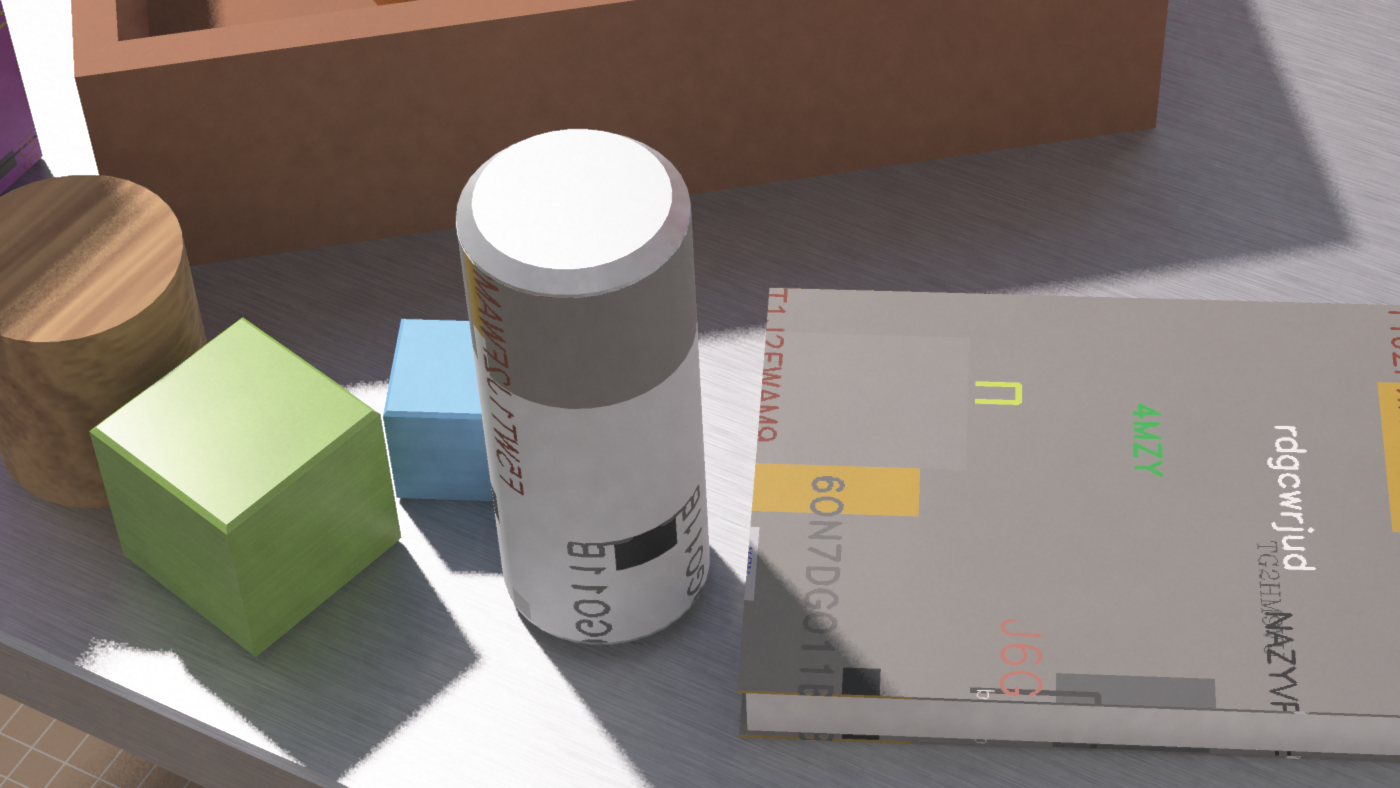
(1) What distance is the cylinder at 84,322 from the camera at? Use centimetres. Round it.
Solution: 76 cm.
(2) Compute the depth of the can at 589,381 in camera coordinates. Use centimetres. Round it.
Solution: 69 cm.
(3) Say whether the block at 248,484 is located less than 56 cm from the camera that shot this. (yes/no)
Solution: No.
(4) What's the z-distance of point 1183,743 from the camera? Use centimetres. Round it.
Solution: 74 cm.
